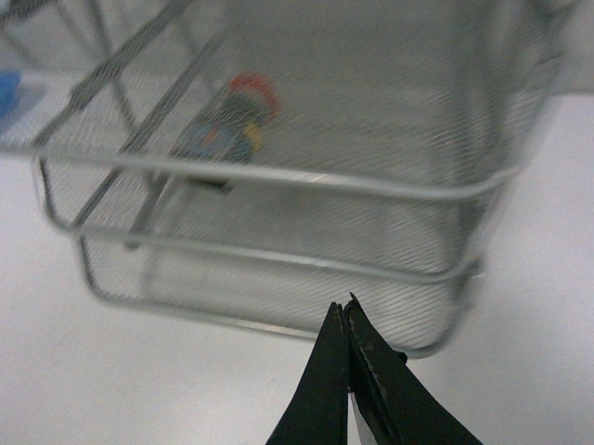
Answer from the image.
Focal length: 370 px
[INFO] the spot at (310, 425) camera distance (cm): 6.1
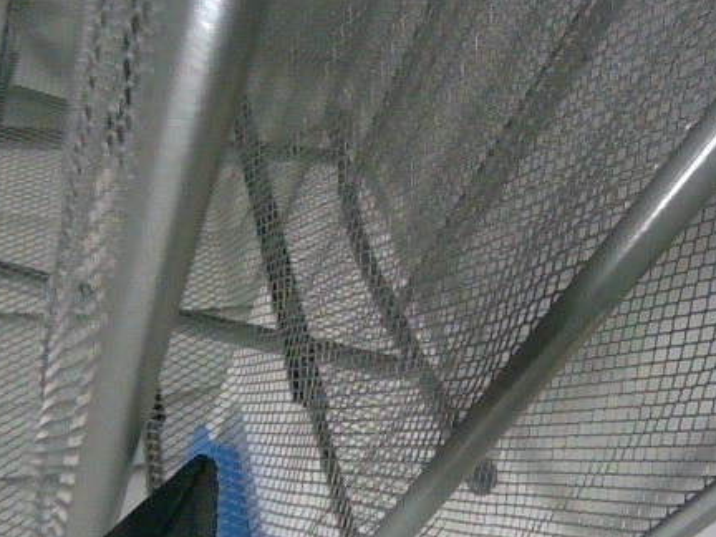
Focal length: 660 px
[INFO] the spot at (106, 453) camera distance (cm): 9.5
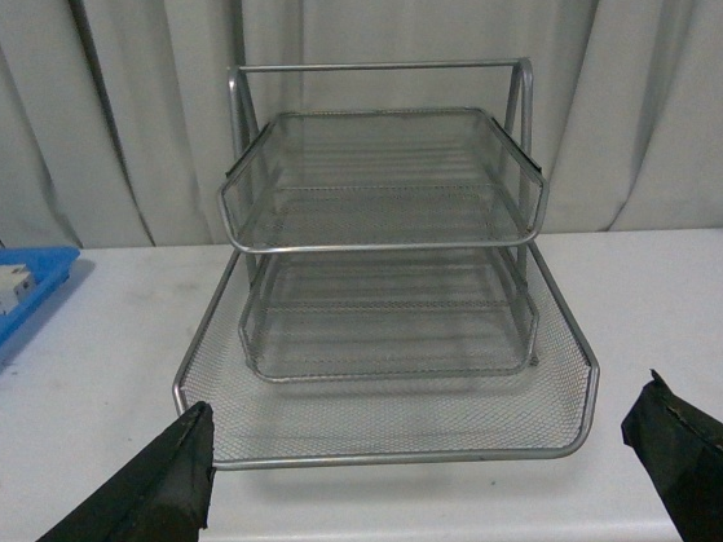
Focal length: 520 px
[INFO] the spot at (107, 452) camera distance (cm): 43.1
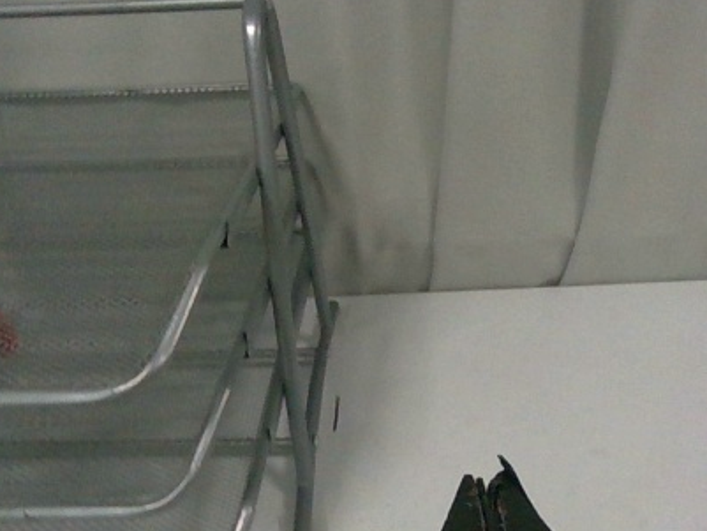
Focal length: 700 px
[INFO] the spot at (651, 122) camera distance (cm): 53.2
